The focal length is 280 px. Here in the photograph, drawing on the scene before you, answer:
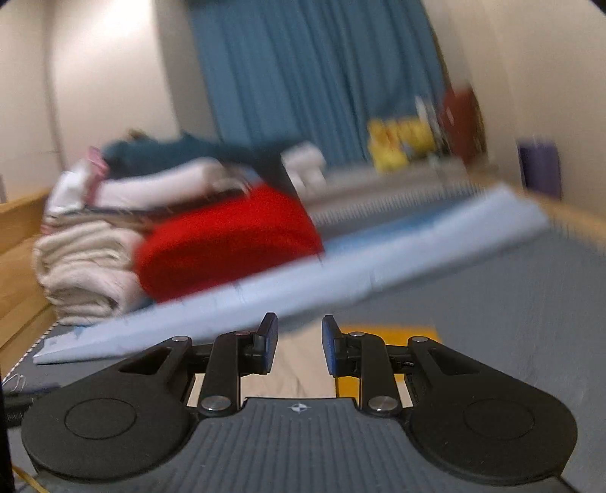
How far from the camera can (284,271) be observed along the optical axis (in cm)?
74.3

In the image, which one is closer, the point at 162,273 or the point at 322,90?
the point at 162,273

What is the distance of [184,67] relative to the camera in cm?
129.7

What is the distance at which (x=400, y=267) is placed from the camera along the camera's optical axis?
654 millimetres

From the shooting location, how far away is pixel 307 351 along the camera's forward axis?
0.455m

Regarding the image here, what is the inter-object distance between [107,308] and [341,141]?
165.0cm

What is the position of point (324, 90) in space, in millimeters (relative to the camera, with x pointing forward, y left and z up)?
(1673, -152, 1097)

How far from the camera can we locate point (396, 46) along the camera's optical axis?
1.508 metres

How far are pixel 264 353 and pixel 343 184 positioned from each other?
1214mm

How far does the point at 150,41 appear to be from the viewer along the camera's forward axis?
977 millimetres

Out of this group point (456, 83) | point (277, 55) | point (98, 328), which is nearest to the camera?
point (98, 328)

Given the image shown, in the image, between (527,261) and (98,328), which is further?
(98,328)

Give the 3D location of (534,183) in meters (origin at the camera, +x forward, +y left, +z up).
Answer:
(0.882, -1.004, 0.302)

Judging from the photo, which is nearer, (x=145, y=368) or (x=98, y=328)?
(x=145, y=368)

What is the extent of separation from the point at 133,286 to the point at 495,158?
5.309 feet

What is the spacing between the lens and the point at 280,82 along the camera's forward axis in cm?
167.2

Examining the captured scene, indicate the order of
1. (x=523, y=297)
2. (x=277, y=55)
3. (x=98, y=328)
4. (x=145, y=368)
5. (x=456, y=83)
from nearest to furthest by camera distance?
(x=145, y=368), (x=523, y=297), (x=98, y=328), (x=456, y=83), (x=277, y=55)

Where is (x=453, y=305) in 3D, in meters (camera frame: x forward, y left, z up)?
(0.497, -0.302, -0.103)

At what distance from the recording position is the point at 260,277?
0.739 m

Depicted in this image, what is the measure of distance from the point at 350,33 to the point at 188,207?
1.679 metres

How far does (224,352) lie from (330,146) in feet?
6.168

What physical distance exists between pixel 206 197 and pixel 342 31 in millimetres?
1613

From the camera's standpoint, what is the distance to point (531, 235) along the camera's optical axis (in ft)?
2.008
